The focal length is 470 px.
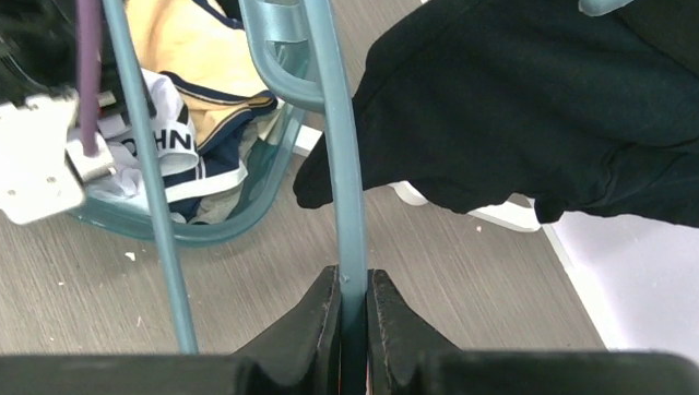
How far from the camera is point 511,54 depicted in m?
0.175

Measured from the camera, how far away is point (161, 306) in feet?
1.500

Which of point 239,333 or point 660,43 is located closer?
point 660,43

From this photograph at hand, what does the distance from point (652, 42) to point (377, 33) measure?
54.3 cm

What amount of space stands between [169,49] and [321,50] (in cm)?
40.2

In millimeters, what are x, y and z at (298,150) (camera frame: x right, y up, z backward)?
(-59, 55, -560)

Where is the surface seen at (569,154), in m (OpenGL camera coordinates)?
(0.124, 0.024, -0.263)

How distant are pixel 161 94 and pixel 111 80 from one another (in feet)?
0.428

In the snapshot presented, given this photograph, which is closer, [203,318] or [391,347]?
[391,347]

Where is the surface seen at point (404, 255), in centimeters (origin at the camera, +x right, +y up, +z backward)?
(6.8, -7.2, -57.3)

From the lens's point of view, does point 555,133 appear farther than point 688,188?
No

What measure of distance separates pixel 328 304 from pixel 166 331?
0.396 m

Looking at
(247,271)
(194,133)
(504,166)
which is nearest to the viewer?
(504,166)

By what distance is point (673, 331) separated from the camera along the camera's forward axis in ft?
1.914

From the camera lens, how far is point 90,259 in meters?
0.450

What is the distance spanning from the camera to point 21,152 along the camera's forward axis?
26.1 centimetres

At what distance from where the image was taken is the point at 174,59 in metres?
0.463

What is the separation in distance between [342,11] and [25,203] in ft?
1.699

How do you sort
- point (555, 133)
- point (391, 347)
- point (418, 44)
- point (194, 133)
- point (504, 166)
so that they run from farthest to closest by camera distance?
point (194, 133) → point (504, 166) → point (555, 133) → point (418, 44) → point (391, 347)

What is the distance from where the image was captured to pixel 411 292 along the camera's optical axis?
1.831ft

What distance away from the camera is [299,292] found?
0.511 metres

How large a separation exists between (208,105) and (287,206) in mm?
143

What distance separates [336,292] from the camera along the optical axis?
4.65 inches
